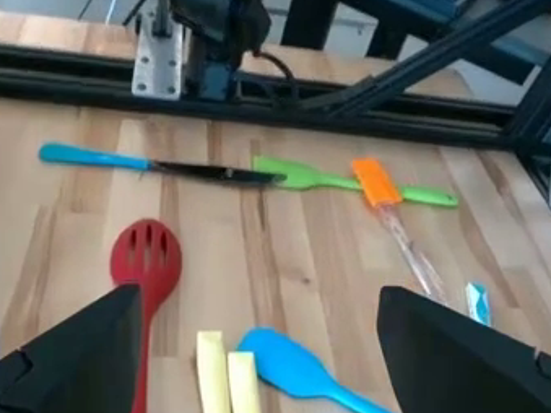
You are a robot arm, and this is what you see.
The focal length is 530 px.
Looking through the wrist camera, on which side of the gripper would you not find the blue spatula at (291,369): left or right? left
Printed on a clear overhead transparency and flipped over, which side of the slim blue utensil handle at (56,153) would the red spoon at (147,249) show up on, left or right? left
Once the image is turned upside down by a half-turn rotation, is the blue spatula at (291,369) on the left or right of the slim blue utensil handle at (56,153)? left
